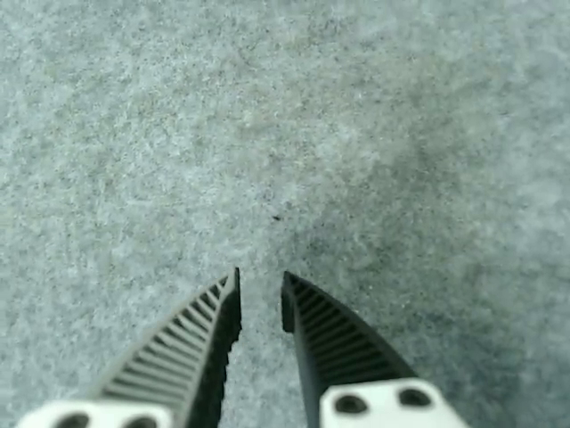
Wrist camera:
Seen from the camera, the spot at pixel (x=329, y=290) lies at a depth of 16 centimetres.
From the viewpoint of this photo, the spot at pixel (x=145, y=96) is 21 centimetres away.
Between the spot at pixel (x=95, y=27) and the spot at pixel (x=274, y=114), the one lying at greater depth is the spot at pixel (x=95, y=27).
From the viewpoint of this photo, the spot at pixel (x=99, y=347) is 18 centimetres away.
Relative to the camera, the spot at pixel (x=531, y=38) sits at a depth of 17 centimetres.
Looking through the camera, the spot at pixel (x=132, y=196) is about 19 centimetres away.
